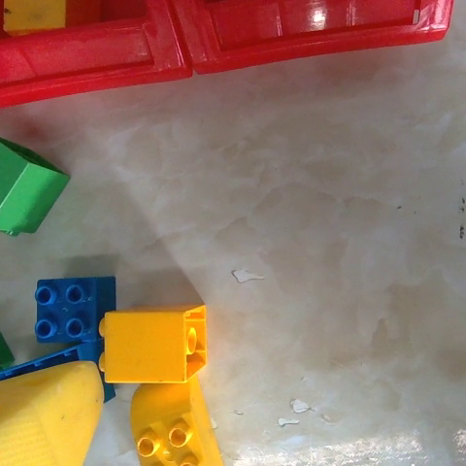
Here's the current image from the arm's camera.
A person faces the camera. To push the yellow brick at (154, 345) toward the blue block at (72, 305), which way should they slide it, their left or right?
Options: right | left
right
Mirror this picture across its horizontal midline: is the blue block at (72, 305) now left or right of centre?
Options: right | left
left
Shove the green cube at (20, 184) toward the yellow brick at (154, 345): does it go left or right in this picture?
Options: left | right
right
If the gripper must move away from the green cube at (20, 184), should it shift right or left in this view?
Options: right | left
right
